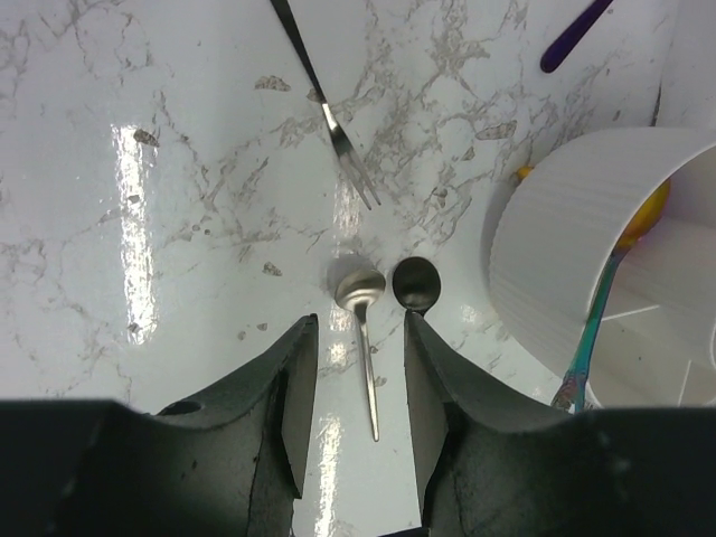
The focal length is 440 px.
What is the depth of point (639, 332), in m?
0.225
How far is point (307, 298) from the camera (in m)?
0.246
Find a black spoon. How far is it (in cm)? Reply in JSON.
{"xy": [416, 279], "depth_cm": 25.8}
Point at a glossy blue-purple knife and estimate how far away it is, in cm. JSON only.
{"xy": [561, 49], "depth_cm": 24.2}
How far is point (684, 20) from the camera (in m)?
0.264
